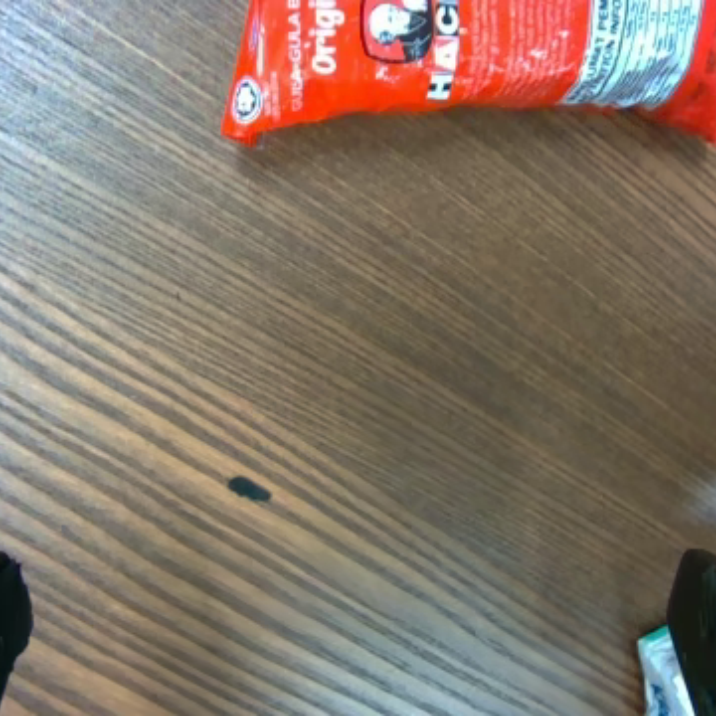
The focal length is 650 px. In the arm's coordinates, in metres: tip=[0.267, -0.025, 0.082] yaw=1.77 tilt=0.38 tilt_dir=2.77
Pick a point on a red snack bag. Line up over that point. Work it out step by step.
Red snack bag: at (341, 56)
Where the gripper would land: (277, 430)
Error right in the image: about 0.011 m
Error up in the image: about 0.094 m
Image right, in the arm's axes = (cos(yaw), sin(yaw)) = (cos(1.77), sin(1.77)) = (-0.198, 0.980)
Image up, in the arm's axes = (-sin(yaw), cos(yaw)) = (-0.980, -0.198)
Move = error right * image right + error up * image up = 0.011 * (-0.198, 0.980) + 0.094 * (-0.980, -0.198) = (-0.094, -0.008) m
New position = tip + move = (0.267, -0.025) + (-0.094, -0.008) = (0.173, -0.033) m
Length of the move = sqrt((-0.094)^2 + (-0.008)^2) = 0.094 m
Lined up already (within 0.02 m)? 0.094 >= 0.02, so no
